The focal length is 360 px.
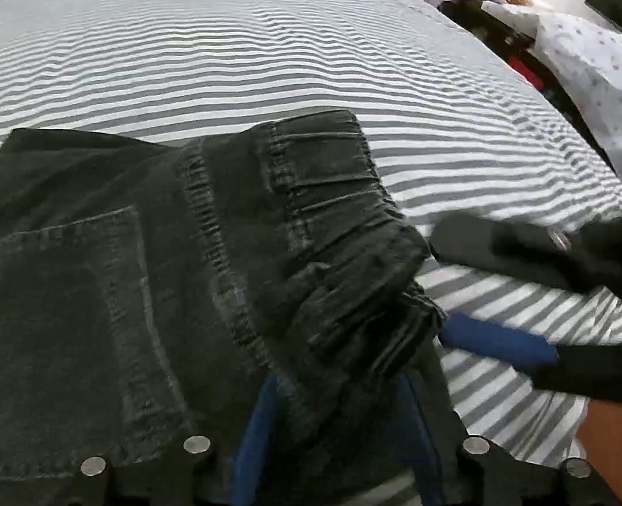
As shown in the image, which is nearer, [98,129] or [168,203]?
[168,203]

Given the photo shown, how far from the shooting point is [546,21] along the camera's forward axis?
1175 millimetres

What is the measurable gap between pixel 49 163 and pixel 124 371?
5.94 inches

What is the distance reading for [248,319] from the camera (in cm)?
13.8

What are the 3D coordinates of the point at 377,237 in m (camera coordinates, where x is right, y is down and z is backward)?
(0.026, -0.006, -0.141)

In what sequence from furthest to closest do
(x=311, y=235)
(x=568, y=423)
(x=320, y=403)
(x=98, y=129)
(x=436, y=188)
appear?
1. (x=436, y=188)
2. (x=98, y=129)
3. (x=568, y=423)
4. (x=311, y=235)
5. (x=320, y=403)

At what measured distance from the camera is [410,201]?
10.66 inches

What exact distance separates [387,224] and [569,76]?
1.707m

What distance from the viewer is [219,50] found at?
0.333 metres

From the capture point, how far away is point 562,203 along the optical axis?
1.209ft

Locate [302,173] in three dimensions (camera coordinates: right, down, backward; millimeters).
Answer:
(-4, -35, -158)

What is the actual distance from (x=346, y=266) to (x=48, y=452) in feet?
0.503

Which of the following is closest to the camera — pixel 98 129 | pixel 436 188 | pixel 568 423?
pixel 568 423

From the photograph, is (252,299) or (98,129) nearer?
(252,299)

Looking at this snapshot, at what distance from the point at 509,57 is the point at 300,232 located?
1972mm

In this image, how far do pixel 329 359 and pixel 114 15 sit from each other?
511 mm

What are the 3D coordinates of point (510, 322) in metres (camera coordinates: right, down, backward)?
(0.146, 0.049, -0.230)

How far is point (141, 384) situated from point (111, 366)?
0.056ft

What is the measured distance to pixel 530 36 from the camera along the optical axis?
51.12 inches

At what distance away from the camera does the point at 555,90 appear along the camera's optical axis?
50.32 inches

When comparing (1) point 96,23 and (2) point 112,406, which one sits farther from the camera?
(1) point 96,23

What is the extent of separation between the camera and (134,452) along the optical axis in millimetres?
116

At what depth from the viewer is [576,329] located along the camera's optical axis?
0.252 metres
